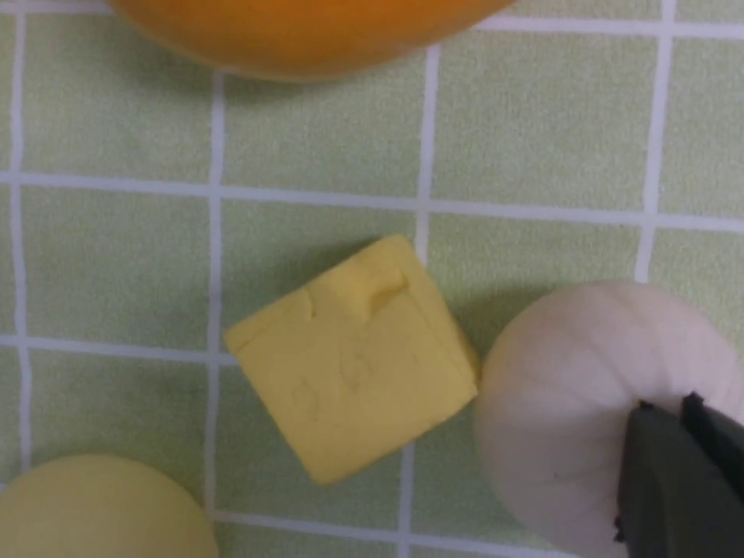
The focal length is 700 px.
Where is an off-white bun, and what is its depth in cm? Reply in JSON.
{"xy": [609, 347], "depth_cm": 11.9}
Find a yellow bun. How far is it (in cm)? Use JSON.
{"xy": [92, 506], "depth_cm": 14.5}
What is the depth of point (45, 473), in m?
0.153
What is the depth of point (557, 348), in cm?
12.3
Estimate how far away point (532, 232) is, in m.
0.156
